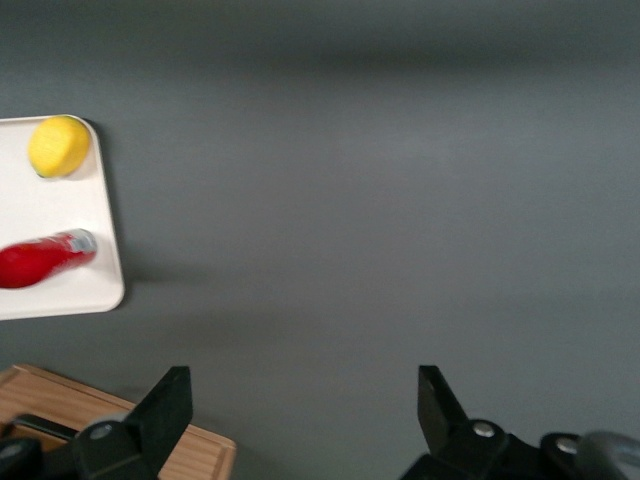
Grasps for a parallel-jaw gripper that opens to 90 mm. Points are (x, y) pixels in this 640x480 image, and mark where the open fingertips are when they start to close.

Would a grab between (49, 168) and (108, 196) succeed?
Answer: No

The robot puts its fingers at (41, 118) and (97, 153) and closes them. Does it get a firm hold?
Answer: Yes

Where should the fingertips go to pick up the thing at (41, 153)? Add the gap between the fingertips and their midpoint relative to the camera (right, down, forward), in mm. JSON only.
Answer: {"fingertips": [[29, 129], [97, 162]], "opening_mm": 89, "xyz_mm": [-328, -119, 480]}

